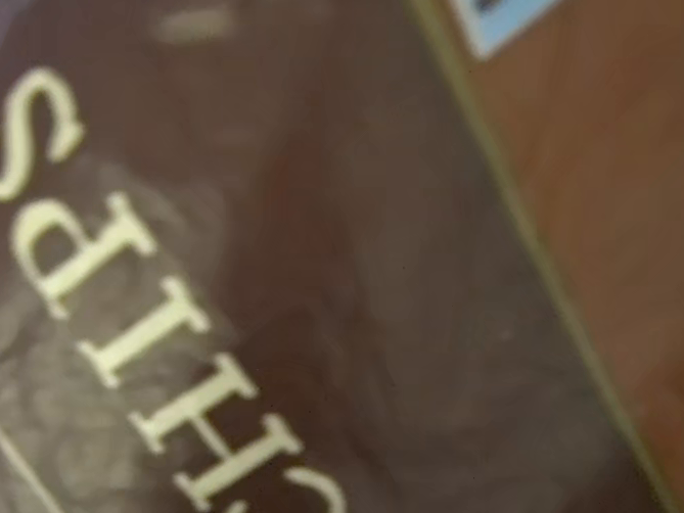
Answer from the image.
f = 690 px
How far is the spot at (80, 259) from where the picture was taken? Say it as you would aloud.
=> Seven centimetres
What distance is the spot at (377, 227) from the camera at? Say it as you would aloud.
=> Seven centimetres
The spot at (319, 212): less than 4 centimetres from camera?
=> Nope
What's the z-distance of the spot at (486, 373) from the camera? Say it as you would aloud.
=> Eight centimetres
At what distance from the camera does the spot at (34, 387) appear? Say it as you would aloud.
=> Seven centimetres
